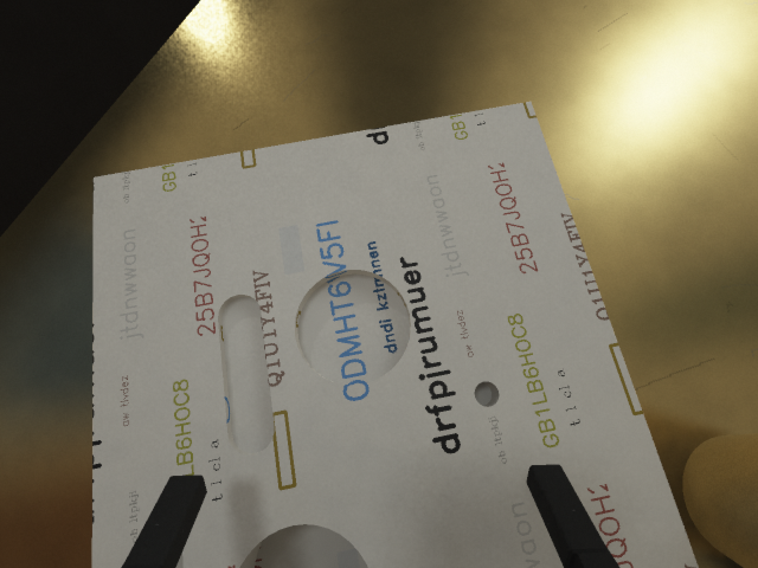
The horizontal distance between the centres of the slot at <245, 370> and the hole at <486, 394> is 85mm.
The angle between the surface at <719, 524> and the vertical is 9°.
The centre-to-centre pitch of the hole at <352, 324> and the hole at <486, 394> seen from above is 53mm.
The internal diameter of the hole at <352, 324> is 43mm.
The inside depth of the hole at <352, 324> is 6mm.
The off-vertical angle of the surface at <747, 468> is 8°.
